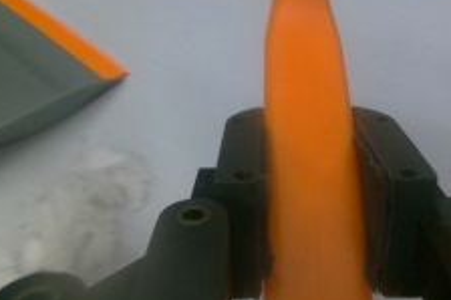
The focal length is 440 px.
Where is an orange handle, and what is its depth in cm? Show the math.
Position in the image: (307, 170)
Endpoints: (264, 118), (353, 118)
Size in pixels = 353 - 264 = 89 px
Physical size ≈ 1.9 cm
Distance = focal length · physical size / size in pixels = 440 · 1.9 / 89 = 9.4 cm
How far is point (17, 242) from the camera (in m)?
0.23
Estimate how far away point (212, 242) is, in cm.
6.3
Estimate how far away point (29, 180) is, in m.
0.25
